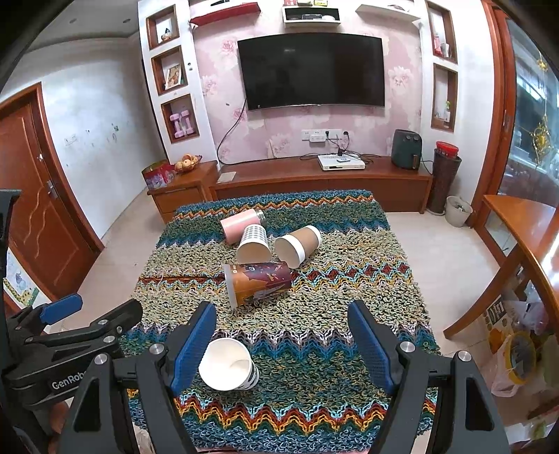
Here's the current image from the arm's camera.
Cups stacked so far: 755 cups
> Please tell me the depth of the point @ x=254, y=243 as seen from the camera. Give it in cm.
Approx. 42.7 centimeters.
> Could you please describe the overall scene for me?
The view is of a home living area, with a two-fingered gripper reaching over a surface covered by a patterned cloth. Several cups are scattered on the cloth. Behind it are a wall-mounted television, a long low wooden cabinet and some shelves with ornaments.
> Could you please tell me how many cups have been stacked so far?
755 cups
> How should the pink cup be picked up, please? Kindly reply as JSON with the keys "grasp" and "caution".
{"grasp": "close the fingers gently across the sides of the cup", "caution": "avoid squeezing hard or bumping the neighbouring cups"}
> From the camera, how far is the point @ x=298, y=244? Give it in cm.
Approx. 41.7 centimeters.
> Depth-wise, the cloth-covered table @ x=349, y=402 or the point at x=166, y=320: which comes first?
The cloth-covered table @ x=349, y=402.
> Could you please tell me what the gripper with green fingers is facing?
The fingers are blue; they face a patterned cloth with cups.
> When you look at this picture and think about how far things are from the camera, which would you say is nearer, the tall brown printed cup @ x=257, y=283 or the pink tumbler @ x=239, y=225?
The tall brown printed cup.
